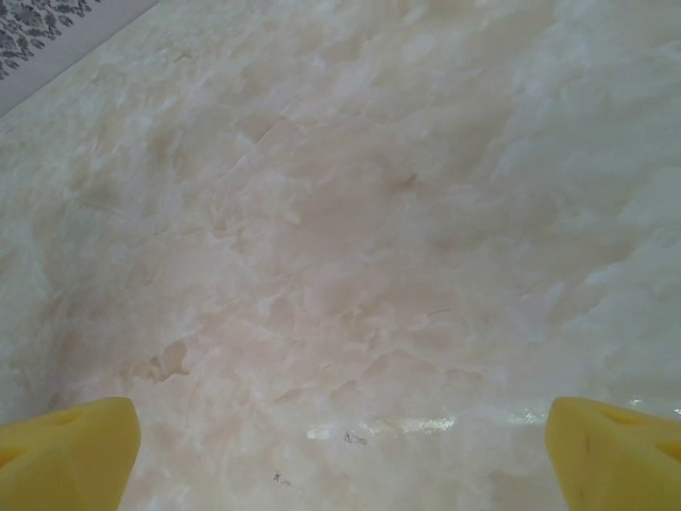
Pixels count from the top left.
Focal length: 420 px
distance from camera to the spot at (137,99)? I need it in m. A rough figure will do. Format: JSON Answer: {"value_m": 0.43}
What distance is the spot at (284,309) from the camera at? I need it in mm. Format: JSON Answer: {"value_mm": 272}
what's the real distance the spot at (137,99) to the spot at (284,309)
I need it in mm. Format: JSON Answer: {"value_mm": 307}
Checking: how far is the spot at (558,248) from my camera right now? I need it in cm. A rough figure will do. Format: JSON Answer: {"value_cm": 21}
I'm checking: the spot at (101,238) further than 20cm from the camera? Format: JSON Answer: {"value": true}
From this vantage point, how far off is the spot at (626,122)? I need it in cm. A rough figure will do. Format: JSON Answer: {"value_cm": 21}
